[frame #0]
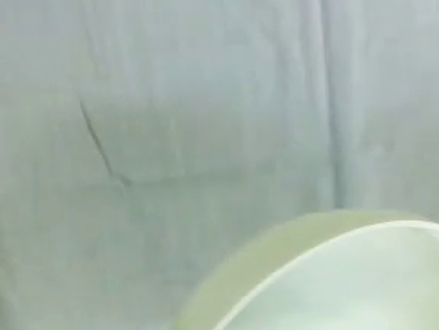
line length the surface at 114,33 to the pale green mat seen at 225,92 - 0.057 metres
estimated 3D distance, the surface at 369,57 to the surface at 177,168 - 0.108 metres
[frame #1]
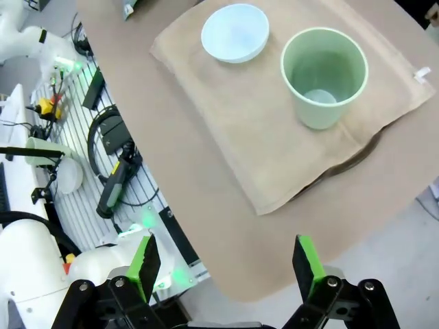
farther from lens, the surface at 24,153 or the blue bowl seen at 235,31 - the surface at 24,153
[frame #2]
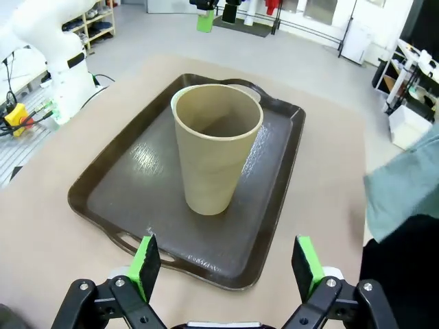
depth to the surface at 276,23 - 3.154 metres
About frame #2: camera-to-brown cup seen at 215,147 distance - 0.217 metres
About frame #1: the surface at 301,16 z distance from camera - 0.370 metres
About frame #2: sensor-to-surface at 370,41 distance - 2.735 metres
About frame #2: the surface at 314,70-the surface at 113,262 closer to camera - the surface at 113,262
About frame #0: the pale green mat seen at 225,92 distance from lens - 0.247 metres
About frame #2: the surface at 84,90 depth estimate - 0.606 metres
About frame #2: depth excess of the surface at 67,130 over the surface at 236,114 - 0.152 metres
